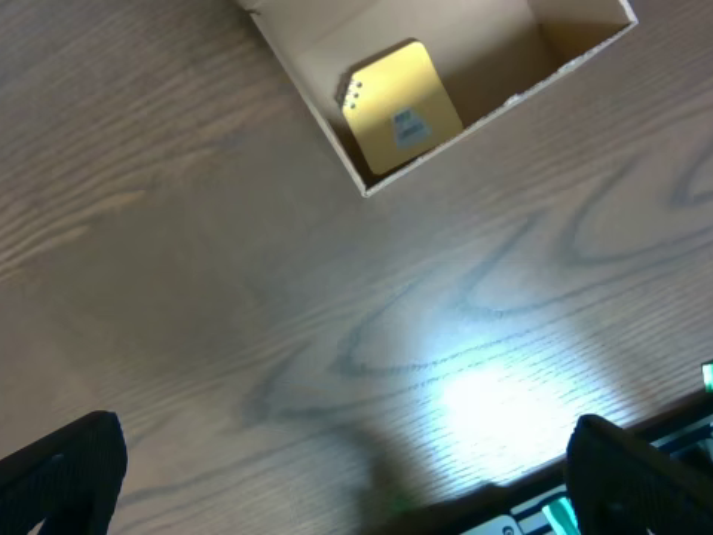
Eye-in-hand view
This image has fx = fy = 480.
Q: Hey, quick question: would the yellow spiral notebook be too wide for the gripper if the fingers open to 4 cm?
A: Yep
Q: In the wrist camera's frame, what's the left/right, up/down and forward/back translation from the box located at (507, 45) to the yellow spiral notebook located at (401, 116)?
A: Left 8.4 cm, down 5.6 cm, forward 0.2 cm
